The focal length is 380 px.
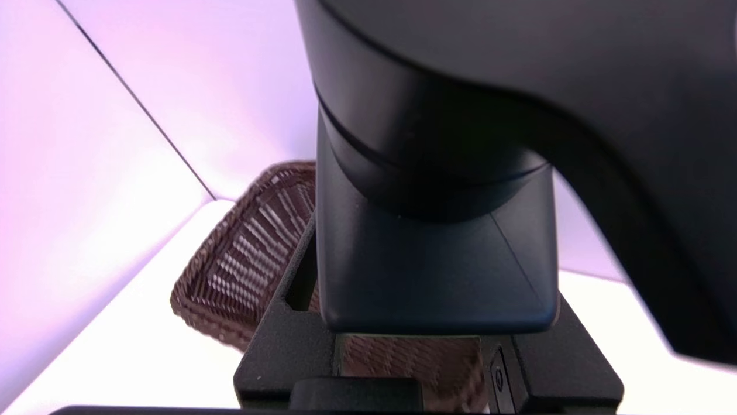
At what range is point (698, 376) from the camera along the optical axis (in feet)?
0.890

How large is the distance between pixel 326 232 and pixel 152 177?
552 millimetres

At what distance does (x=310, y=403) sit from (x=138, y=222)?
0.566 metres

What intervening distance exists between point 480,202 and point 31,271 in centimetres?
57.9

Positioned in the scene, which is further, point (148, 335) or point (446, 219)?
point (148, 335)

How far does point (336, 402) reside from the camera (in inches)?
3.39

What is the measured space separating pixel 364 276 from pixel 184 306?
0.973 feet

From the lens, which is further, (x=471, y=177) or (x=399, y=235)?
(x=399, y=235)

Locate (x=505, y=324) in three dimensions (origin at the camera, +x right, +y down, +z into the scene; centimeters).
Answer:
(3.3, 2.8, 9.0)

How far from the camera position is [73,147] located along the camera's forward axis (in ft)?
1.539

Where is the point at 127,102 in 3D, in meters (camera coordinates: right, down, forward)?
(-0.323, -0.141, 0.508)

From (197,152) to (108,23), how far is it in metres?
0.183

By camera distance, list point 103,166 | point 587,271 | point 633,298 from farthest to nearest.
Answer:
point 103,166 → point 587,271 → point 633,298

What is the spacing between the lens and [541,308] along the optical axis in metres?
0.090

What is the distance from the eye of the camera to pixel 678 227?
0.152ft

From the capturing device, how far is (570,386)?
0.299ft

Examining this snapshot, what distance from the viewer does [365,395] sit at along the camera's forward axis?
8.7cm

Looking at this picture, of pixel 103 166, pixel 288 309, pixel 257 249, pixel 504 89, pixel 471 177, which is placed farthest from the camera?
pixel 103 166

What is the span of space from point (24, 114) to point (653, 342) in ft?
2.167

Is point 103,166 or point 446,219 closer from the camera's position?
point 446,219

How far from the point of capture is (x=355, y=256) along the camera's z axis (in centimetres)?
9.5

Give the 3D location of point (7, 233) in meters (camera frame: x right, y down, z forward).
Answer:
(-0.412, 0.030, 0.434)

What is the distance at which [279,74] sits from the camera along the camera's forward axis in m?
0.349
